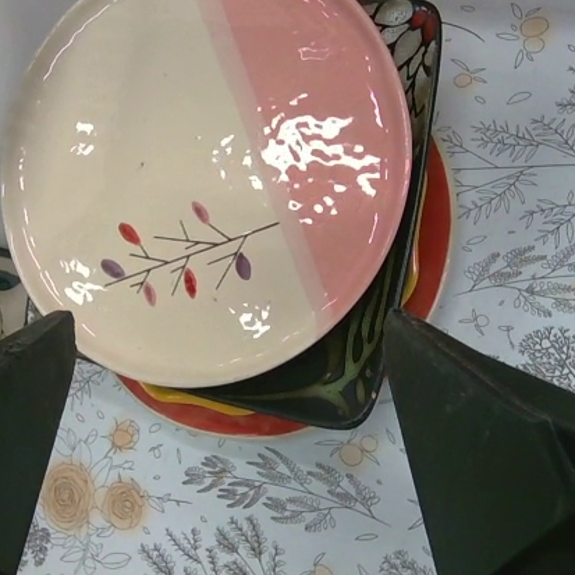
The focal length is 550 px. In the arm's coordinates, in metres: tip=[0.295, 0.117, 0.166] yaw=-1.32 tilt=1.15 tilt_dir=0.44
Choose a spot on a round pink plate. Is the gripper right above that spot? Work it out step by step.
Round pink plate: at (208, 156)
Where the gripper would land: (317, 345)
Gap right in the image: about -0.047 m
Gap up in the image: about 0.088 m
Image right, in the arm's axes = (cos(yaw), sin(yaw)) = (cos(-1.32), sin(-1.32)) = (0.248, -0.969)
Image up, in the arm's axes = (-sin(yaw), cos(yaw)) = (0.969, 0.248)
Move = gap right * image right + gap up * image up = -0.047 * (0.248, -0.969) + 0.088 * (0.969, 0.248) = (0.074, 0.067) m
Target = tip + move = (0.295, 0.117) + (0.074, 0.067) = (0.369, 0.184) m
Distance to move = sqrt(0.074^2 + 0.067^2) = 0.100 m
Lined up (within 0.02 m)? 0.100 >= 0.02, so no
